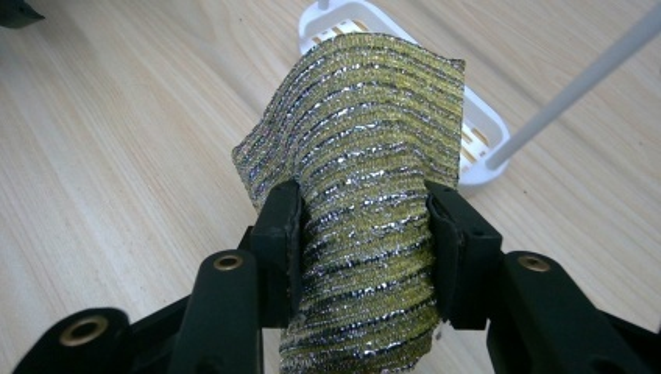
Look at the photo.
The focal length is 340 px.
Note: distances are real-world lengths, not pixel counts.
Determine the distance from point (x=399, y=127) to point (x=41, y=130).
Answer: ~236 mm
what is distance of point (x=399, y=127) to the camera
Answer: ~94 mm
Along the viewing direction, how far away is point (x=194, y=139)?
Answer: ~217 mm
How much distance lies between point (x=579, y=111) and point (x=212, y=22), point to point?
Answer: ~281 mm
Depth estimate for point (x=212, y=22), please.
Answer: ~256 mm
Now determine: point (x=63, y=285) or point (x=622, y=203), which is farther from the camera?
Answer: point (x=622, y=203)
